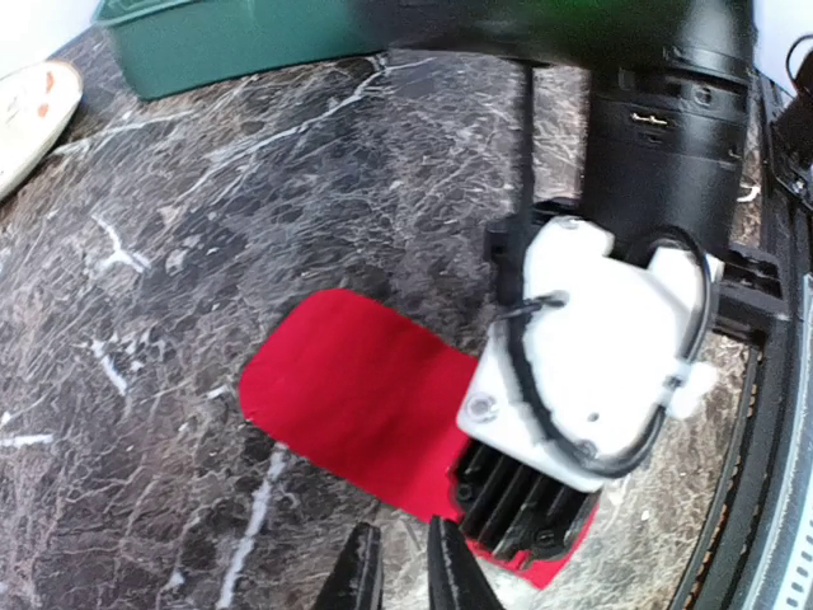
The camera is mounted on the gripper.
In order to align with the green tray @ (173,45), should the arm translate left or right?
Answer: left
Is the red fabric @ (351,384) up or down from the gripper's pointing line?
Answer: down
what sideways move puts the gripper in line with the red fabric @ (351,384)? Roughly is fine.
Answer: left: 2 cm
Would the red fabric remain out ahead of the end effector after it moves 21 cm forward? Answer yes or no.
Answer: no
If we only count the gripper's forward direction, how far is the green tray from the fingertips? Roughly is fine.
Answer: approx. 24 cm
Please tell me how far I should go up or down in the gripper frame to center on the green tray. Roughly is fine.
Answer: up: 16 cm
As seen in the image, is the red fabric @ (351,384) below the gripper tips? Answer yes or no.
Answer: no
